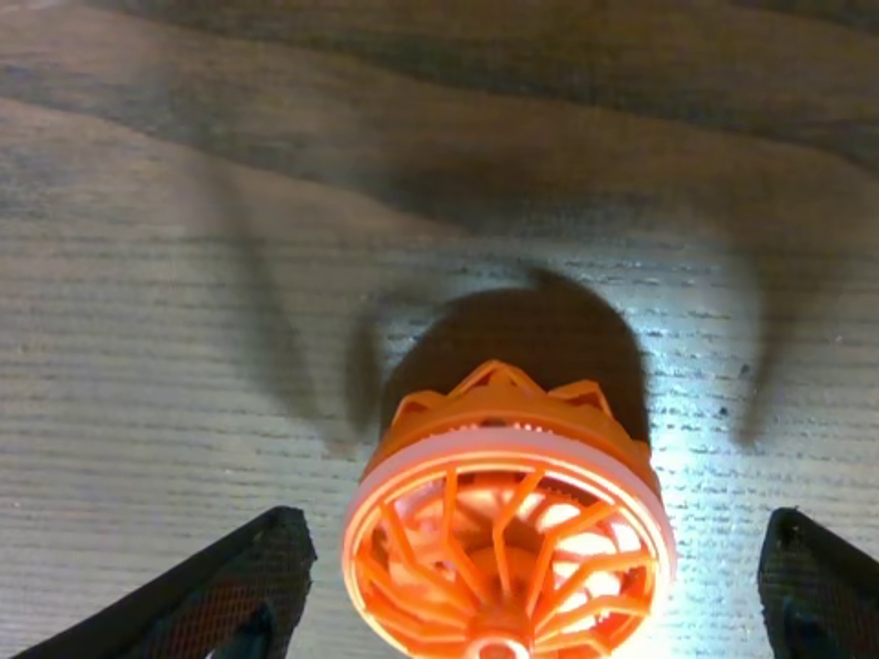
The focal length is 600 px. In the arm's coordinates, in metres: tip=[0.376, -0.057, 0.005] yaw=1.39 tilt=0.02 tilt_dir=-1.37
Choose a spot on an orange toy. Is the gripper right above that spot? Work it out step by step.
Orange toy: at (510, 550)
Spot straight below the gripper: (518, 540)
Offset right in the image ≈ 0.000 m
Offset up in the image ≈ 0.008 m
Image right, in the arm's axes = (cos(yaw), sin(yaw)) = (cos(1.39), sin(1.39)) = (0.180, 0.984)
Image up, in the arm's axes = (-sin(yaw), cos(yaw)) = (-0.984, 0.180)
Move = offset right · image right + offset up · image up = 0.000 · (0.180, 0.984) + 0.008 · (-0.984, 0.180) = (-0.008, 0.001) m
Goal = tip + move = (0.376, -0.057) + (-0.008, 0.001) = (0.368, -0.056) m
Length of the move = √((-0.008)² + 0.001²) = 0.008 m
Lined up (within 0.02 m)? 0.008 < 0.02, so yes
